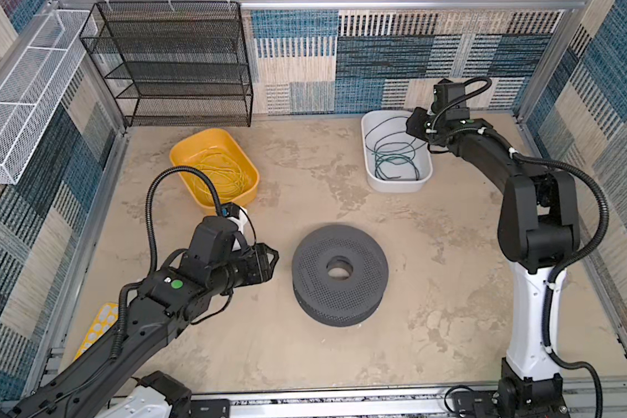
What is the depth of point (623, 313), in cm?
90.0
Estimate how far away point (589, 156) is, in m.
1.001
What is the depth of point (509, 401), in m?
0.670
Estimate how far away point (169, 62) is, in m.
1.121
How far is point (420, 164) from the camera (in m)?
1.114
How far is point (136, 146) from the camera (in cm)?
118.3
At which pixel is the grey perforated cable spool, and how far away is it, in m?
(332, 302), 0.813 m
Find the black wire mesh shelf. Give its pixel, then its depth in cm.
(164, 64), 112.6 cm
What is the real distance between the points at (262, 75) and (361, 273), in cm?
60.8
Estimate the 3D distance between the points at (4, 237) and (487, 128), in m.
0.916
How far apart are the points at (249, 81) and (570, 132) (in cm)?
84.1
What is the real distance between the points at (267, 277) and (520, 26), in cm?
88.9
